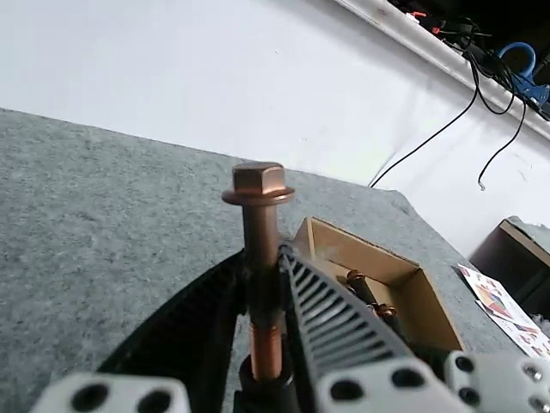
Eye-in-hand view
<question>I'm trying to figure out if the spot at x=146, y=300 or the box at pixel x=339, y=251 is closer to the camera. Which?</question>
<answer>The spot at x=146, y=300 is closest.</answer>
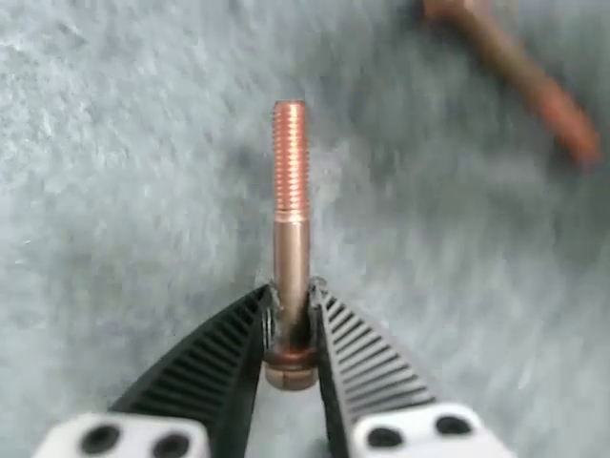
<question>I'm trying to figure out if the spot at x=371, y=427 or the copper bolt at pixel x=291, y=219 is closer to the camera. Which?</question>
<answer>The spot at x=371, y=427 is closest.</answer>
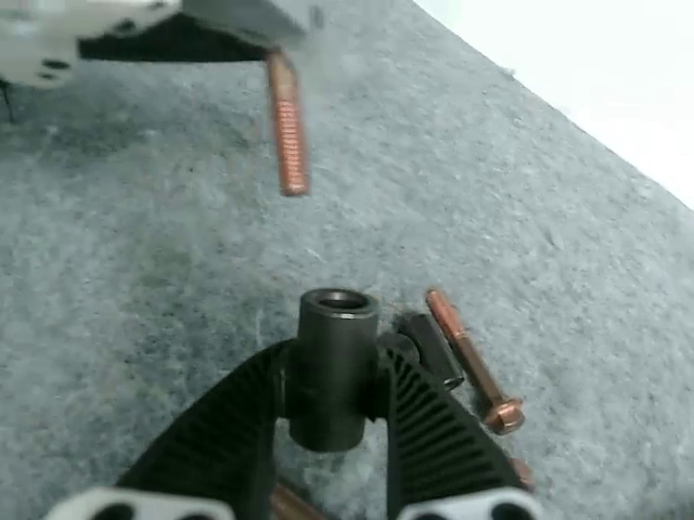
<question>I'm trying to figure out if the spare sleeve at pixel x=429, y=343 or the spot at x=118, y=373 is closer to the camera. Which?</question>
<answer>The spot at x=118, y=373 is closest.</answer>
